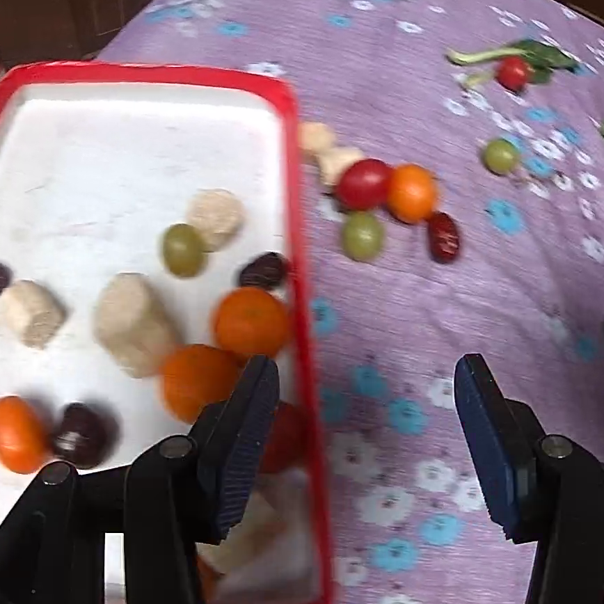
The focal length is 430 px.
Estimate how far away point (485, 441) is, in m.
0.09
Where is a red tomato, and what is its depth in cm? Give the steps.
Pixel: (363, 183)
Edge pixels: (355, 210), (368, 158)
Size in the image = √((368 − 355)² + (210 − 158)²) = 54 px
True size ≈ 3.0 cm
Depth = focal length × true size / size in the image = 430 × 3.0 / 54 = 23.9 cm
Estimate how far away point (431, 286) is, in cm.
24.8
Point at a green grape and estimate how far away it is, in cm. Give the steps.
Pixel: (363, 235)
Edge pixels: (362, 211), (362, 262)
Size in the image = 262 − 211 = 51 px
True size ≈ 2.8 cm
Depth = focal length × true size / size in the image = 430 × 2.8 / 51 = 23.6 cm
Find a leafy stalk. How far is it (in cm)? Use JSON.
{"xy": [543, 53], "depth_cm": 42.8}
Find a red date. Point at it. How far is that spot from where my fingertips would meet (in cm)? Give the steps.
Where the fingertips would meet: pixel (364, 366), depth ≈ 13.1 cm
Red date: pixel (444, 236), depth ≈ 25.1 cm
Forward = object depth − fingertip depth = 25.1 − 13.1 = 12.0 cm
Right of the fingertips ≈ 4.7 cm
Down from the fingertips ≈ -4.5 cm
Total distance = √(forward² + right² + down²) = √(12.0² + 4.7² + (-4.5)²) = 13.7 cm
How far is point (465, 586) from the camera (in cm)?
16.4
